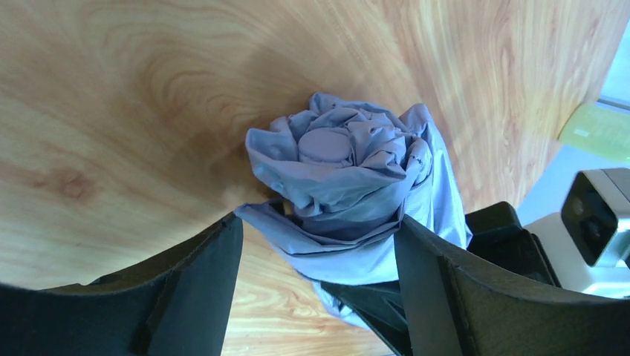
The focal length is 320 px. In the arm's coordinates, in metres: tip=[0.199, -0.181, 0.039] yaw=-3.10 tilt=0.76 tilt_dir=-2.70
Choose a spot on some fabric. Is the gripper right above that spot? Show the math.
Fabric: pixel (353, 161)
Spot straight below the gripper: (317, 218)
Error right in the image ~ 0.013 m
Error up in the image ~ 0.029 m
Image right, in the arm's axes = (cos(yaw), sin(yaw)) = (cos(-3.10), sin(-3.10)) = (-0.999, -0.042)
Image up, in the arm's axes = (-sin(yaw), cos(yaw)) = (0.042, -0.999)
Move = error right * image right + error up * image up = 0.013 * (-0.999, -0.042) + 0.029 * (0.042, -0.999) = (-0.012, -0.030) m
Target = tip + move = (0.199, -0.181) + (-0.012, -0.030) = (0.187, -0.211) m
Length of the move = sqrt((-0.012)**2 + (-0.030)**2) = 0.032 m
Lined up (within 0.02 m)? 0.032 >= 0.02, so no
